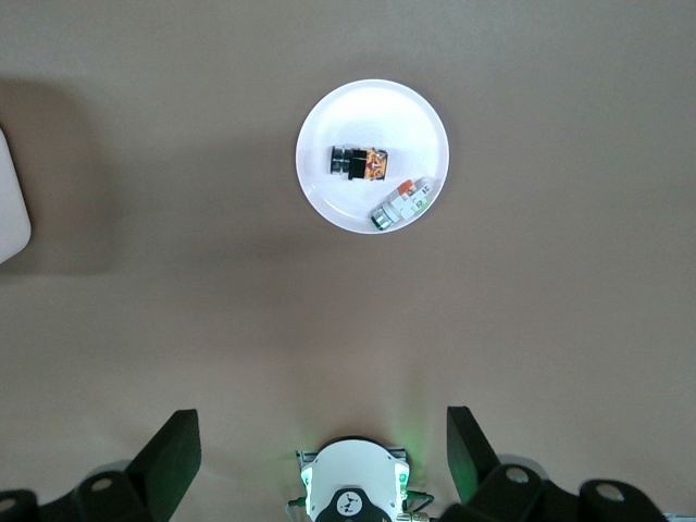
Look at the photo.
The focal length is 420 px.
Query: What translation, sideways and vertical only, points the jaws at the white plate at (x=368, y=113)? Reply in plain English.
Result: 35 millimetres right and 197 millimetres up to line up with the white plate at (x=368, y=113).
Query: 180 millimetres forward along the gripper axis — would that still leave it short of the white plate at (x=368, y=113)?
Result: Yes
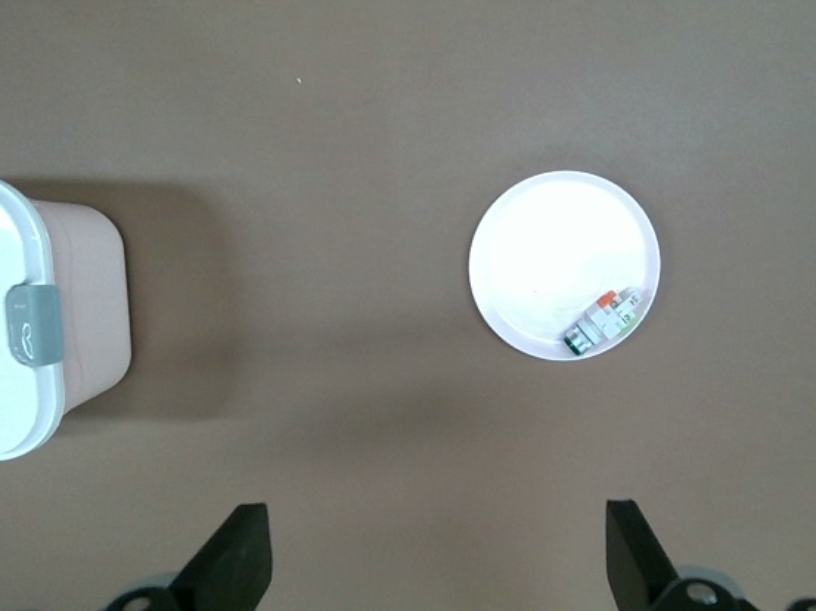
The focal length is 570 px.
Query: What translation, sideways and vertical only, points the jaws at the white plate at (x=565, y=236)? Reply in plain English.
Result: 104 millimetres right and 80 millimetres up to line up with the white plate.
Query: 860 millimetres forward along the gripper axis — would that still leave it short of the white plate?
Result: No
